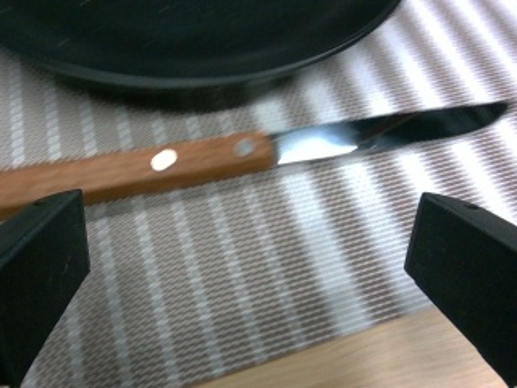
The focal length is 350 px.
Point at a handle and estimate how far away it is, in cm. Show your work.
Position in the image: (151, 170)
Endpoints: (116, 152), (123, 197)
Span in pixels = √((123 - 116)² + (197 - 152)²) = 46 px
Real span ≈ 1.5 cm
Distance = focal length × real span / span in pixels = 350 × 1.5 / 46 = 11.4 cm
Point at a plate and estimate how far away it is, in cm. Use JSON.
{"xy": [155, 44], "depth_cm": 13.8}
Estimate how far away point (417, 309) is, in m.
0.110
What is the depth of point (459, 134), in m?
0.136
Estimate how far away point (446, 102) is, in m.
0.143
